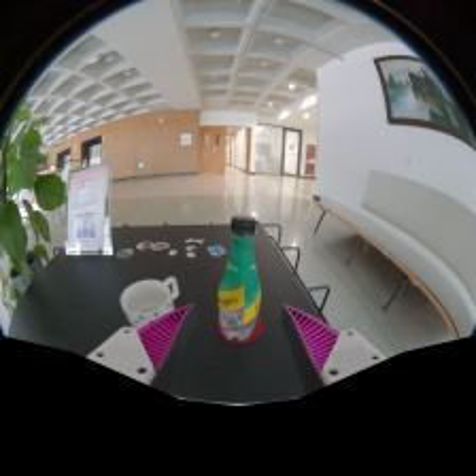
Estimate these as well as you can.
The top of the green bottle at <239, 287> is 0.214 m above the table.
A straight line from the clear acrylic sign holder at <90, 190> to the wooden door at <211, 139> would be 7.370 m long.
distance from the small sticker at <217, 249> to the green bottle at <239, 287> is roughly 0.373 m
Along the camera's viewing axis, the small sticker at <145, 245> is 0.600 m out.
